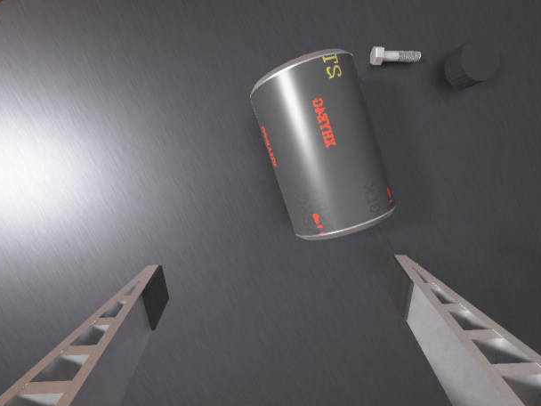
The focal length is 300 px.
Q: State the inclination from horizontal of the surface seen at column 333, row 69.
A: ~16°
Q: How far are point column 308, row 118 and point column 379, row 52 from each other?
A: ~11.3 centimeters
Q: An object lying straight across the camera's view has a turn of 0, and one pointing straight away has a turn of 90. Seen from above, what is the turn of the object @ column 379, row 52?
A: ~1°
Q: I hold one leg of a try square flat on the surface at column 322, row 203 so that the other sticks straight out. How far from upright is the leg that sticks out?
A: ~32°
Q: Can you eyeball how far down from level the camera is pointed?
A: ~84°
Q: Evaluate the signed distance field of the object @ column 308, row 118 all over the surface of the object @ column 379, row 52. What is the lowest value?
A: ~3.9 centimeters
